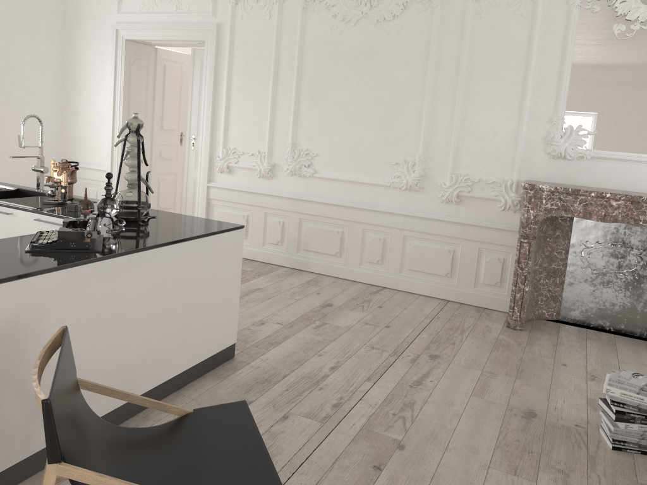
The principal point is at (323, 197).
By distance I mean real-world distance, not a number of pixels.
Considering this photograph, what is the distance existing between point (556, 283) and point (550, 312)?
27cm

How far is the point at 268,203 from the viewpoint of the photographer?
20.2 ft

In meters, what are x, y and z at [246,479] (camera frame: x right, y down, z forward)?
(-0.25, 0.91, 1.81)

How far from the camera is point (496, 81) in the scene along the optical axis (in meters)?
5.06

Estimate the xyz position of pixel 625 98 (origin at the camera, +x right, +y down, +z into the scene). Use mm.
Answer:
(2510, -822, 4637)

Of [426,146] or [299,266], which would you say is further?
[299,266]

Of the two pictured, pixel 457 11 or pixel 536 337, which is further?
pixel 457 11

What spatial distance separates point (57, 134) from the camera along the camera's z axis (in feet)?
24.2

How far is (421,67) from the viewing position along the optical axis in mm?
5336

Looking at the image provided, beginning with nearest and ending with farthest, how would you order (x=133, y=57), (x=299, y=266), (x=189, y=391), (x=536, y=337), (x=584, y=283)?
(x=189, y=391)
(x=536, y=337)
(x=584, y=283)
(x=299, y=266)
(x=133, y=57)

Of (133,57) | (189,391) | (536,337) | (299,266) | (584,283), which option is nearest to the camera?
(189,391)

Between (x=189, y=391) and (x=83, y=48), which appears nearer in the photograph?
(x=189, y=391)

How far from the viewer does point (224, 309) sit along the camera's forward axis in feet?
11.5

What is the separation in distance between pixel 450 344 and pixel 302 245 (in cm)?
221

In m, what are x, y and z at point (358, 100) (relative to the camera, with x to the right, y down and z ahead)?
(0.35, -0.98, 5.63)

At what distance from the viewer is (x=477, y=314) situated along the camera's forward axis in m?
5.03

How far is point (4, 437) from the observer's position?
2.19 metres

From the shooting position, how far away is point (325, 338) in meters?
4.16

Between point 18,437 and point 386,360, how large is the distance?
2.31 m

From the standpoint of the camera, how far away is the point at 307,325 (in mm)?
4385

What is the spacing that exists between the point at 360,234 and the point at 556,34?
2.58 m

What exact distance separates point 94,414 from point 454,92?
4.19 m

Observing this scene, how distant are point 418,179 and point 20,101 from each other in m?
4.95
